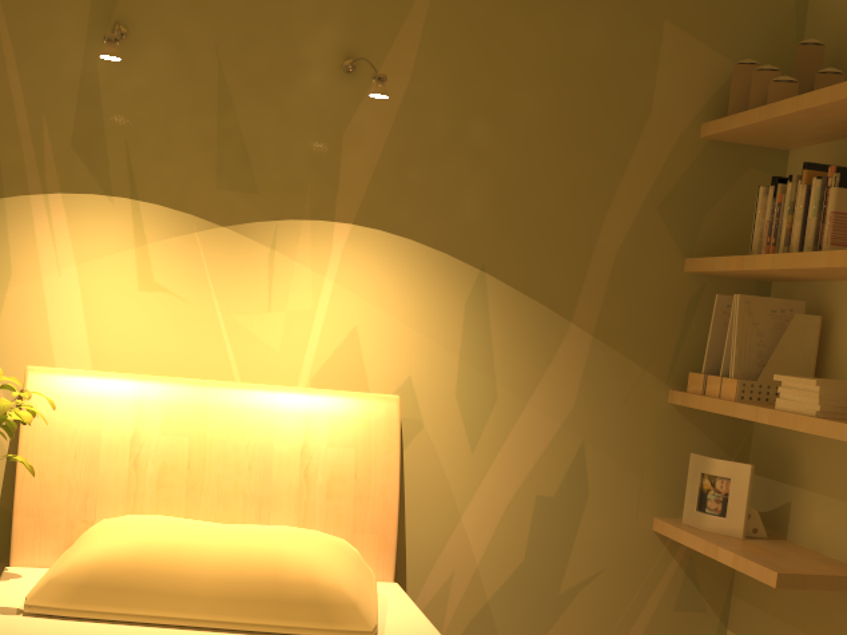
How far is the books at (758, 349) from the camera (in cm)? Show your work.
Endpoints: (770, 297), (755, 403)
Real size: about 30.4 cm
Apparent size = sqrt((770 - 755)^2 + (403 - 297)^2) = 107 px
Focal length: about 1180 px
Depth = focal length * real size / apparent size = 1180 * 30.4 / 107 = 335.3 cm
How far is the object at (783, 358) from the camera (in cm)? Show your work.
Endpoints: (722, 400), (819, 316)
Real size: about 36.2 cm
Apparent size = sqrt((819 - 722)^2 + (400 - 316)^2) = 128 px
Depth = focal length * real size / apparent size = 1180 * 36.2 / 128 = 333.7 cm
